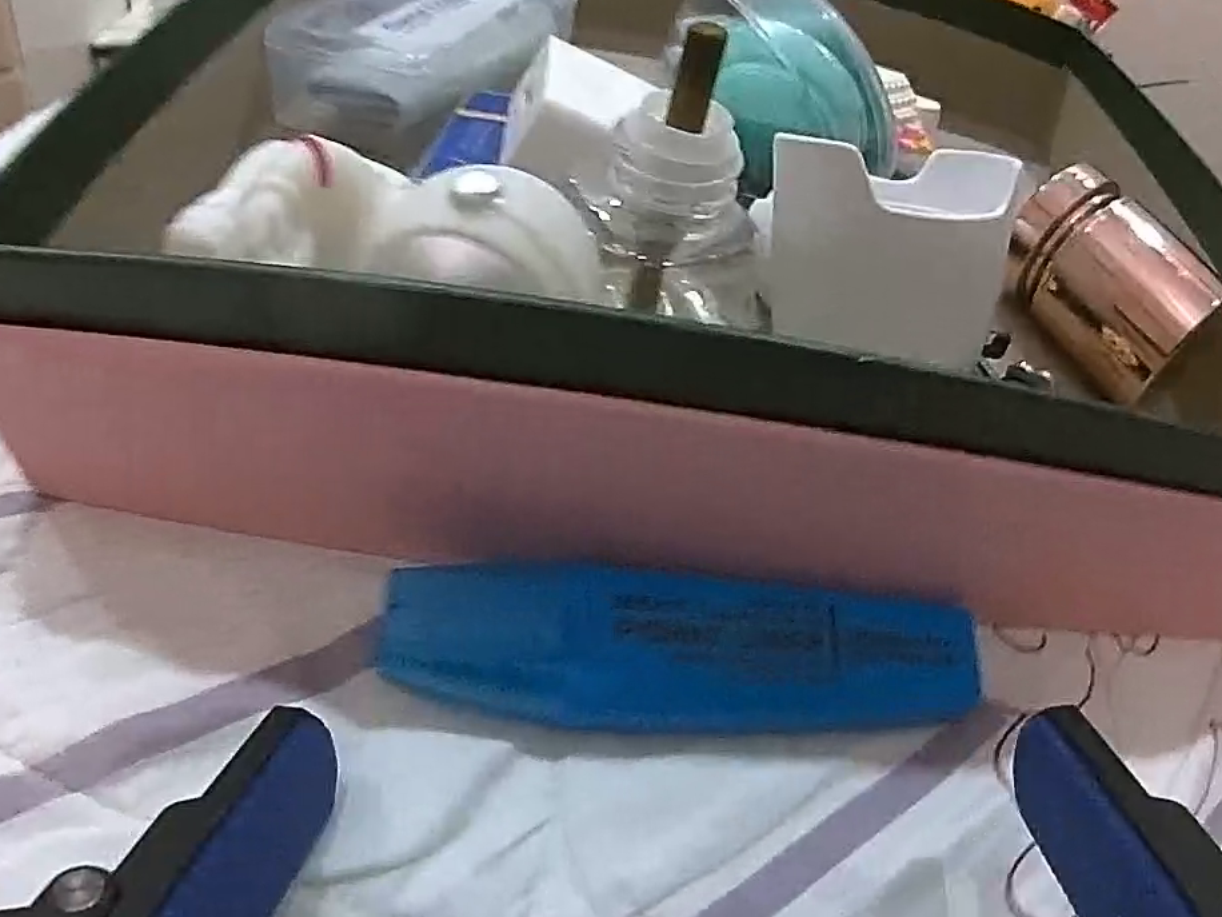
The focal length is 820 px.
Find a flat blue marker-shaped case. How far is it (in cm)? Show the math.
Location: (679, 650)
Edges: (672, 734), (687, 574)
Span in pixels = sqrt((687 - 672)^2 + (734 - 574)^2) = 161 px
True span: about 2.5 cm
Distance = focal length * true span / span in pixels = 820 * 2.5 / 161 = 12.7 cm
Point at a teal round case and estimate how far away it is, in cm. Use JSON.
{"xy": [787, 64], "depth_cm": 18.7}
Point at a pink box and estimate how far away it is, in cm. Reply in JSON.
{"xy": [633, 451], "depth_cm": 11.0}
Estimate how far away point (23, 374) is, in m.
0.100
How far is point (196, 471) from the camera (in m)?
0.117
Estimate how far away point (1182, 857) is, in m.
0.068
